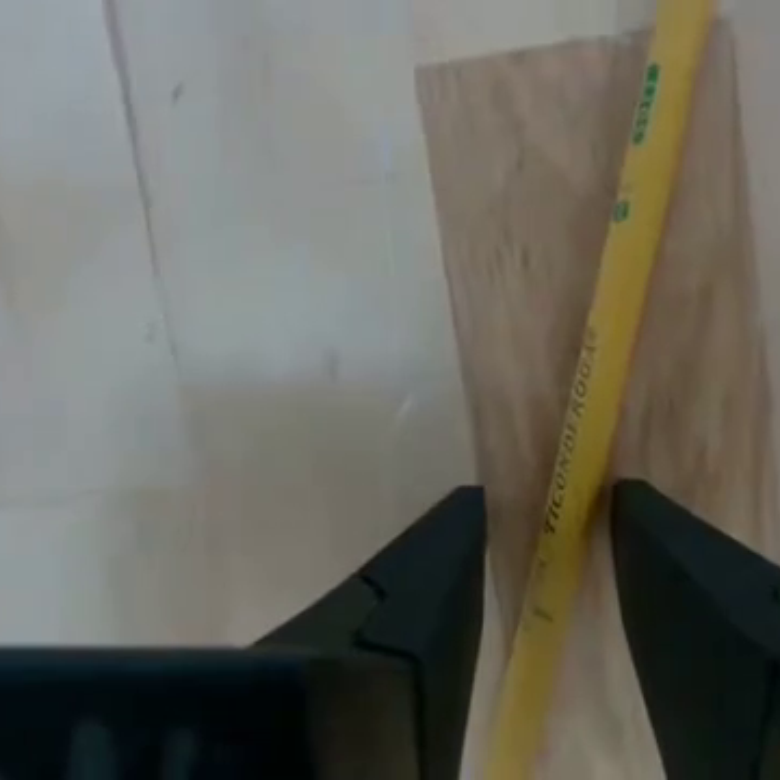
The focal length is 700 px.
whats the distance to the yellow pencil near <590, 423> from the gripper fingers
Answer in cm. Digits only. 1.7
